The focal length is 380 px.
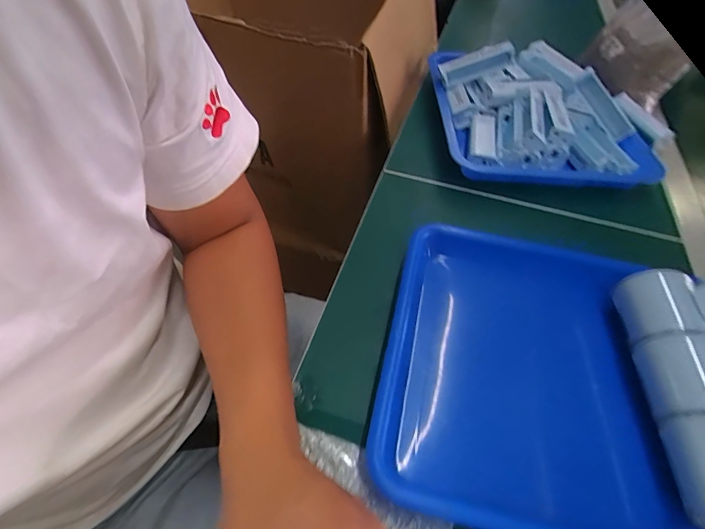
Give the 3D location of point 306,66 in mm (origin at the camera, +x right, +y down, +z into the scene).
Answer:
(-60, -261, 503)

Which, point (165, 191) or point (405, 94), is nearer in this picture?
point (165, 191)

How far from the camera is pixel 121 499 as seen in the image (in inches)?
12.88

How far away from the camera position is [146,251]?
258 millimetres

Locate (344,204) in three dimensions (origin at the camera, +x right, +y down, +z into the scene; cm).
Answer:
(-1.2, -9.1, 57.5)

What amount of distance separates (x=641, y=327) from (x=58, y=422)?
0.43 m

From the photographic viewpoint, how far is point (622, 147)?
18.98 inches

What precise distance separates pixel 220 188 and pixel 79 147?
0.11m

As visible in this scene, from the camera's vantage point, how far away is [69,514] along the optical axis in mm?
296

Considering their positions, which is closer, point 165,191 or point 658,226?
point 165,191

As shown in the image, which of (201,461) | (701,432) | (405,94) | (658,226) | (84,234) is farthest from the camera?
(405,94)

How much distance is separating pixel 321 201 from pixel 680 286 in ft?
1.47

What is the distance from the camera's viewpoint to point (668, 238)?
16.97 inches

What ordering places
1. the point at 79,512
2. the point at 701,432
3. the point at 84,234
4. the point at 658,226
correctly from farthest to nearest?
1. the point at 658,226
2. the point at 79,512
3. the point at 701,432
4. the point at 84,234

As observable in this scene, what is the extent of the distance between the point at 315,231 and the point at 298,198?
0.213 feet

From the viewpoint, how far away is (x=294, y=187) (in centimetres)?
63.6

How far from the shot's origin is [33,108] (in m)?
0.17

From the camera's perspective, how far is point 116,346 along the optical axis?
0.933 ft

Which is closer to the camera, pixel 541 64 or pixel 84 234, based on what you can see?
pixel 84 234

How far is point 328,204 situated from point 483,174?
238 mm

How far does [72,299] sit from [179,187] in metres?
0.10

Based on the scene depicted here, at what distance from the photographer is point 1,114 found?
0.16 metres

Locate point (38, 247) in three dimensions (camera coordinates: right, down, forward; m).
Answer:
(-0.153, -0.008, 0.186)
